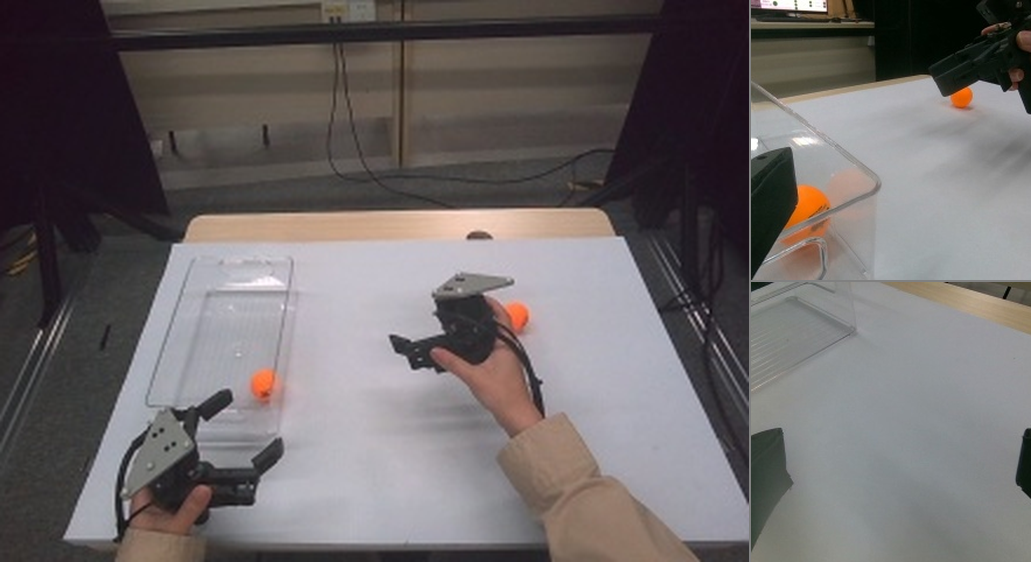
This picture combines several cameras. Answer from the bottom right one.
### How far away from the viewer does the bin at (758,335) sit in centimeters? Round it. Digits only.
30

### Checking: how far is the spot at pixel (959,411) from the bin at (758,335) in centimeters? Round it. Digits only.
26

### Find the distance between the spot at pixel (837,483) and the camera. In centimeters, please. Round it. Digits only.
17

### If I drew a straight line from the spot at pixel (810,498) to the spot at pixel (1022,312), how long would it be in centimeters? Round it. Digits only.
35

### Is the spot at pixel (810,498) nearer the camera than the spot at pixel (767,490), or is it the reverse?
spot at pixel (767,490)

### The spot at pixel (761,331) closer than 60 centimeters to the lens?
yes

